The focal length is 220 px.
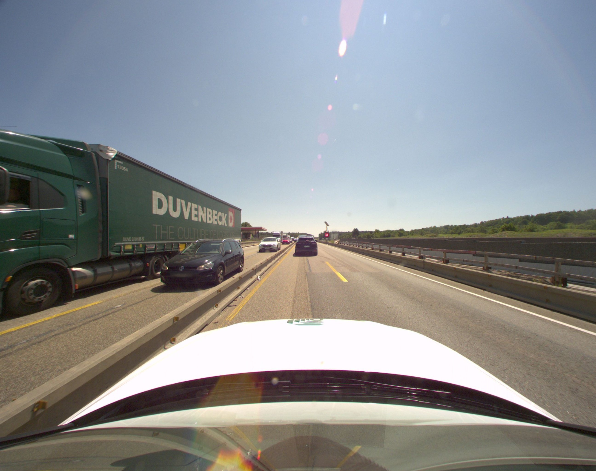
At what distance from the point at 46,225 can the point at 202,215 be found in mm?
7440

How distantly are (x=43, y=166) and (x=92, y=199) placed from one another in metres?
1.21

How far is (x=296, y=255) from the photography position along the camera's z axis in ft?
57.5

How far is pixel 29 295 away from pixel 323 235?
205 feet

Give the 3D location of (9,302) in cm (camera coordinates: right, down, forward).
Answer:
(-556, 129, 423)

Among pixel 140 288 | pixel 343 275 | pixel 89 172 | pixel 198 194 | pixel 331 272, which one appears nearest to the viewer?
pixel 89 172

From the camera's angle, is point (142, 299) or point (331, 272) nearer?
point (142, 299)

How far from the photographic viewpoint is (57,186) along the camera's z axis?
5.05 meters

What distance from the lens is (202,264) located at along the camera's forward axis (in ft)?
23.1

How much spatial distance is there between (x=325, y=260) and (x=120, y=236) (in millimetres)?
10295

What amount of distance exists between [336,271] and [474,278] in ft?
15.5

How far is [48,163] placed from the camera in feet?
15.8

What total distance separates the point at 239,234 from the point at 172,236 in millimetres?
9748

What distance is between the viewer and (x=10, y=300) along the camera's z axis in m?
4.26

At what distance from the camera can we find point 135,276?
26.1 feet

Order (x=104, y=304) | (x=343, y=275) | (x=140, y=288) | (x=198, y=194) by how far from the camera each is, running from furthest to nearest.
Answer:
(x=198, y=194) → (x=343, y=275) → (x=140, y=288) → (x=104, y=304)

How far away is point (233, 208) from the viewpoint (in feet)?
57.5

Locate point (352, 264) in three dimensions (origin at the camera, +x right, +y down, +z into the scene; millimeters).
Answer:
(2726, 1624, 12157)

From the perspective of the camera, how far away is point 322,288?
6504 millimetres

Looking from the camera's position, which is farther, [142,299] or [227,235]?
[227,235]

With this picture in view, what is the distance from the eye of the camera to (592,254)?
27.4 m

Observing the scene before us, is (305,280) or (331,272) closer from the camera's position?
(305,280)

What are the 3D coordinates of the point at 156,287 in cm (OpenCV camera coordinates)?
(-456, 165, 697)
